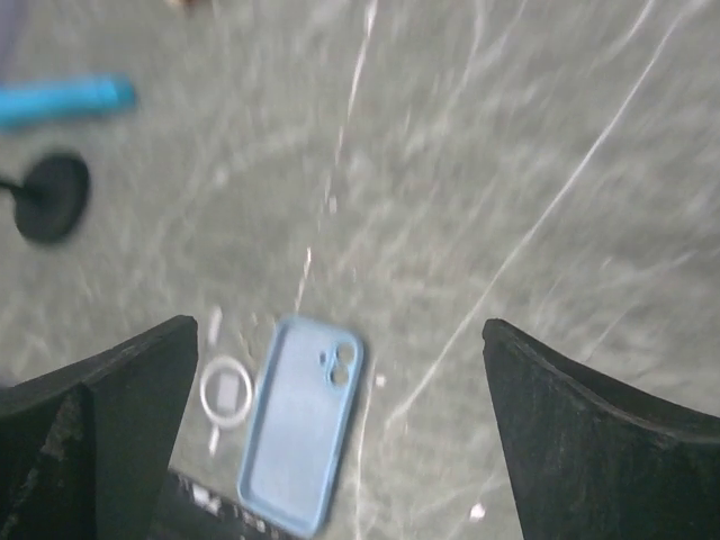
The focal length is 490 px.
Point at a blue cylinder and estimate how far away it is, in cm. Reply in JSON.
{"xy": [8, 107], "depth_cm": 54.1}
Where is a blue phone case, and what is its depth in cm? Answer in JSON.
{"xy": [303, 404], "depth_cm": 37.9}
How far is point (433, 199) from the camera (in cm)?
35.8
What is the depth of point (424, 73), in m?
0.375
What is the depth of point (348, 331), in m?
0.372
